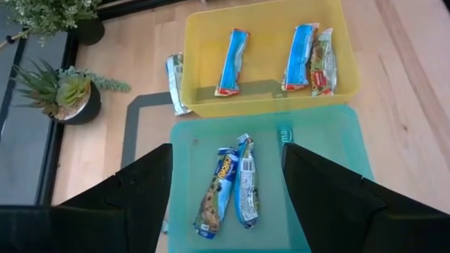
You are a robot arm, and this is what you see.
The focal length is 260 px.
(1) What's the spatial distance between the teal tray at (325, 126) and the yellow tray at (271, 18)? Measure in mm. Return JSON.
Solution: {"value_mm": 211}
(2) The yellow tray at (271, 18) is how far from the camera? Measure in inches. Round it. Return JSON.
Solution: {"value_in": 18}
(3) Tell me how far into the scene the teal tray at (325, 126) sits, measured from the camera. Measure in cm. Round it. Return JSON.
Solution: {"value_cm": 40}
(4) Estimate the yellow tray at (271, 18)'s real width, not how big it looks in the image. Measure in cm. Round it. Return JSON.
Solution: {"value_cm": 26}
